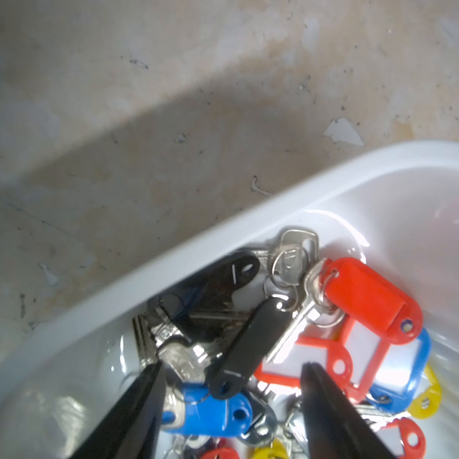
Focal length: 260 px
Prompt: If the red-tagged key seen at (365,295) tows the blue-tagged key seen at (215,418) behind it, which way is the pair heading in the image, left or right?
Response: Right

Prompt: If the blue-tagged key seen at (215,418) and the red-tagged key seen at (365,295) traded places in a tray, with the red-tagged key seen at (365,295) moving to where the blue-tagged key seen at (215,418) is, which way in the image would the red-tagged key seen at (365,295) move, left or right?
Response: Left

